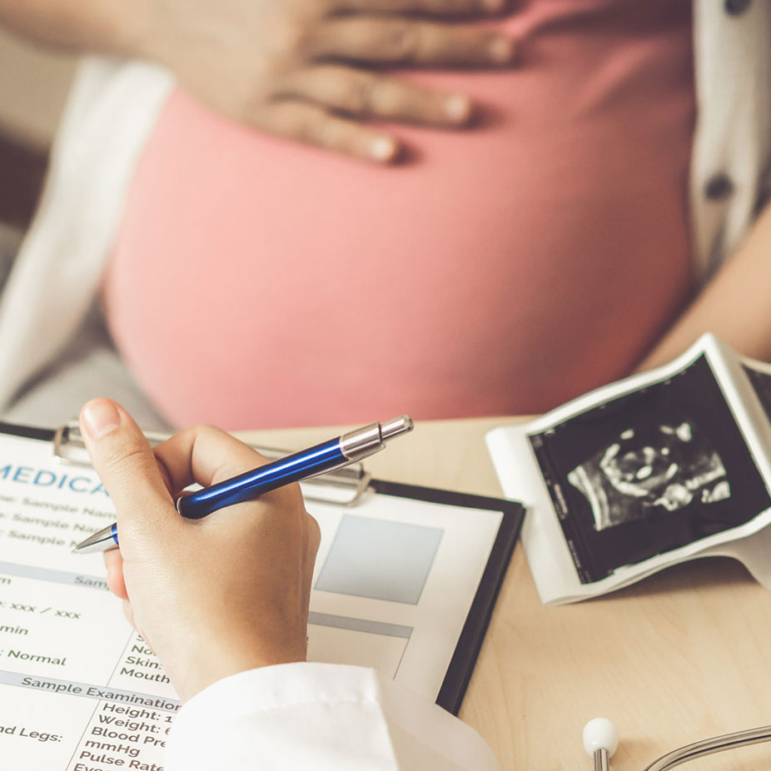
the metal clipboard clip located at x=314, y=488 distance to camera (m) = 0.487
the blue ballpoint pen located at x=272, y=475 distance from viewpoint (m) = 0.406
more distant of the spot at pixel x=535, y=216 / the spot at pixel x=77, y=201 = spot at pixel x=77, y=201
3D distance between the blue ballpoint pen located at x=272, y=475 and the metal clipboard clip located at x=314, y=488 (m) = 0.082
